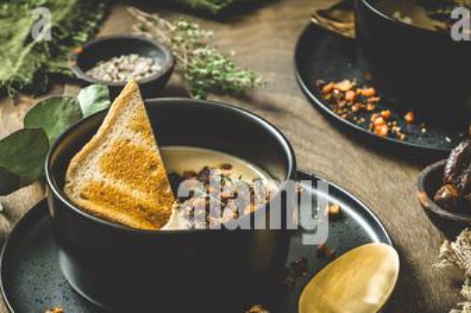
the dried herb sprig @ (x=197, y=56) depth ... 995 mm
